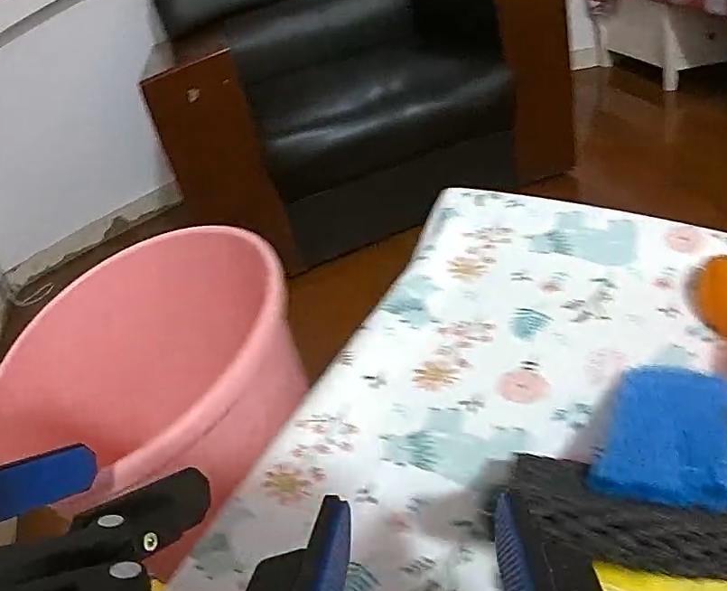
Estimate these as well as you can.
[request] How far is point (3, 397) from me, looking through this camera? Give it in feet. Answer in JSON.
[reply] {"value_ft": 1.1}
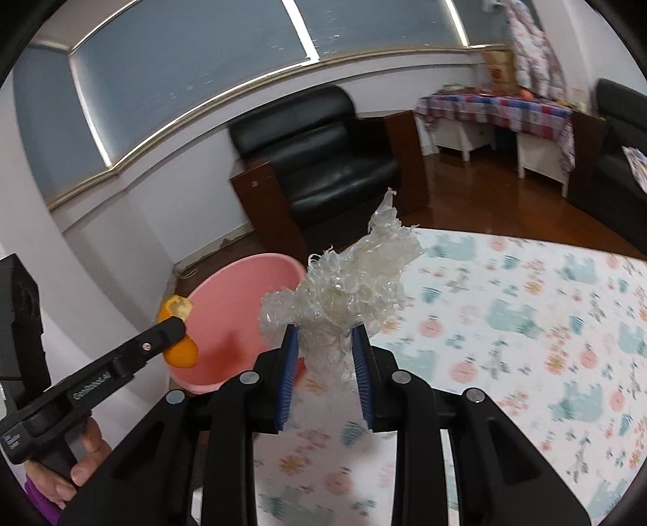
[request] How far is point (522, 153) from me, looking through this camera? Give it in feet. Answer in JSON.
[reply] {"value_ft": 3.5}
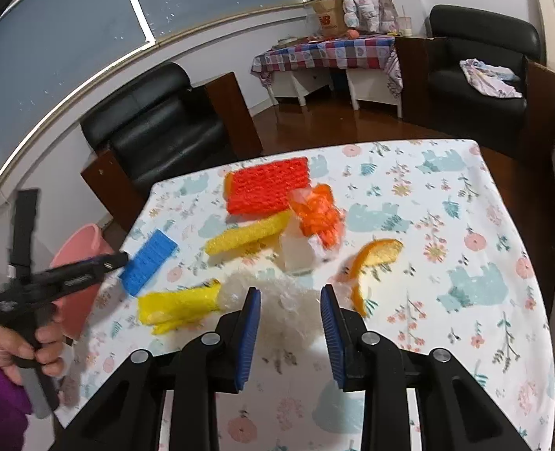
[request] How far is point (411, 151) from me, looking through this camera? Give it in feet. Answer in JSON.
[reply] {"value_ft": 0.8}
